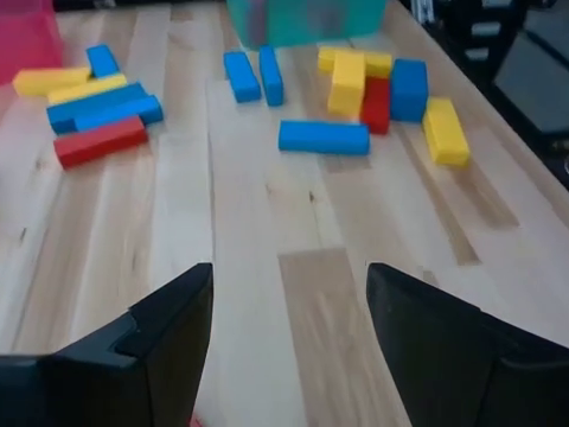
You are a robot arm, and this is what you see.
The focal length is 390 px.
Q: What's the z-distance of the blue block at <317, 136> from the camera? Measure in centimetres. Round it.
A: roughly 32 cm
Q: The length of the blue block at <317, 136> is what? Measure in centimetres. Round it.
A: roughly 7 cm
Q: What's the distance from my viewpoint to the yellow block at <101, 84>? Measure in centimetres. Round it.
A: roughly 38 cm
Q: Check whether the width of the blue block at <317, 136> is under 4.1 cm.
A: yes
